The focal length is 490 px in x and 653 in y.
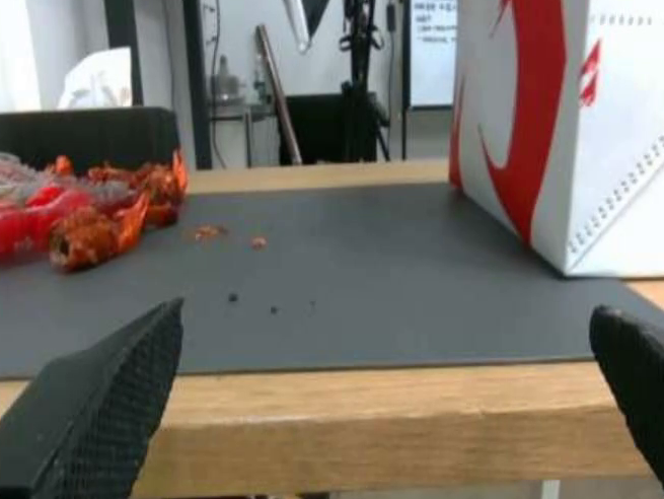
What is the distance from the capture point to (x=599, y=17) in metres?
0.238

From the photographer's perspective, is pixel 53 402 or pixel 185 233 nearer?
pixel 53 402

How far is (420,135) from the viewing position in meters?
2.728

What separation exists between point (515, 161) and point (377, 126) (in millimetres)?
1821

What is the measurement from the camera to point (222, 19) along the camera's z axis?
8.917ft

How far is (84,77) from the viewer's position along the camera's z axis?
757mm

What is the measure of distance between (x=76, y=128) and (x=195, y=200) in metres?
0.285

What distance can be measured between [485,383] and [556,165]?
13.4 cm

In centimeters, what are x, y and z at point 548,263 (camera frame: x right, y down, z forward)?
(12.5, 0.6, 28.0)

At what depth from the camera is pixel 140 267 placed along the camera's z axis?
0.324 metres

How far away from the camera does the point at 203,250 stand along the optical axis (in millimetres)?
354

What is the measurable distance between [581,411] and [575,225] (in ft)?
0.384

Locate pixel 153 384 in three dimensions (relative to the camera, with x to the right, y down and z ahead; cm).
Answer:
(-3.7, 2.1, 10.2)

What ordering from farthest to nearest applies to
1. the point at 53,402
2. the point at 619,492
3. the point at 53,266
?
1. the point at 619,492
2. the point at 53,266
3. the point at 53,402

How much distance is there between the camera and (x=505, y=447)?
0.161 m

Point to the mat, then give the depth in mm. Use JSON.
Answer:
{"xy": [343, 282], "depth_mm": 275}

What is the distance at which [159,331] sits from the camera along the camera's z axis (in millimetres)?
106

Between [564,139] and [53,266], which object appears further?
[53,266]
